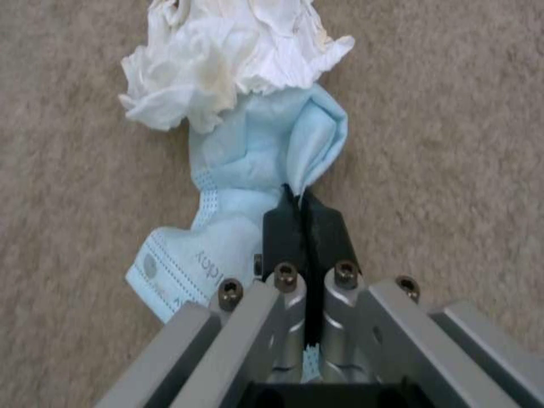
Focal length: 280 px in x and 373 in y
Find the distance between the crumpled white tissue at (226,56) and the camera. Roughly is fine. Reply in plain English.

That's 5 inches.

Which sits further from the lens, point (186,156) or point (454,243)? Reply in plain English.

Point (186,156), by depth.

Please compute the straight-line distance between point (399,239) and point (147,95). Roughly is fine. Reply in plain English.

Roughly 5 inches.

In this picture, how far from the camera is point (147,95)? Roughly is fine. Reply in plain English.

Somewhere near 5 inches.

